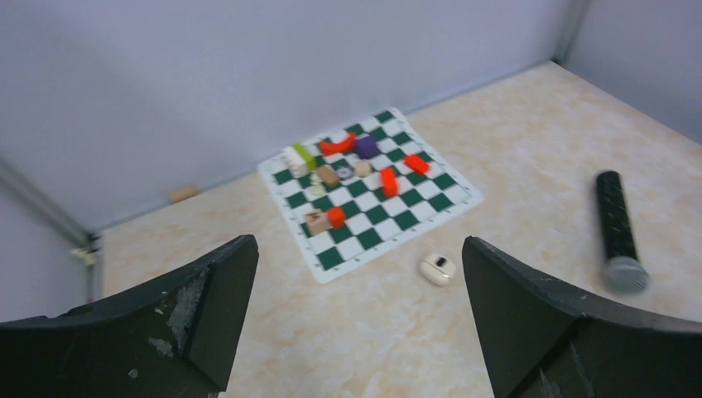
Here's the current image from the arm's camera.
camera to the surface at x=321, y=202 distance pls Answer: approx. 67.6cm
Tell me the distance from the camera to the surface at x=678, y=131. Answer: approx. 75.8cm
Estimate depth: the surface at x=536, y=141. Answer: approx. 73.2cm
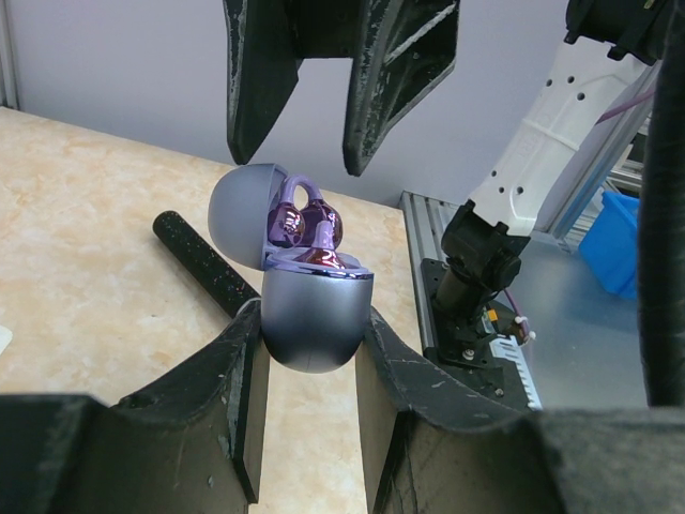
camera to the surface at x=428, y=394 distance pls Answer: approx. 8.0cm
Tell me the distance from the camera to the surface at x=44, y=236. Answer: approx. 52.2cm
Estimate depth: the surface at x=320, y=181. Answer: approx. 86.1cm
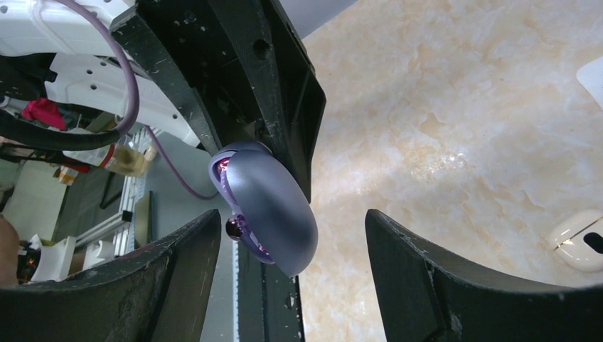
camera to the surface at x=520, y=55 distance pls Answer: approx. 37.6cm
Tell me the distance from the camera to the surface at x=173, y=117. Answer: approx. 43.1cm
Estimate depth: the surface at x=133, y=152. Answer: approx. 84.1cm
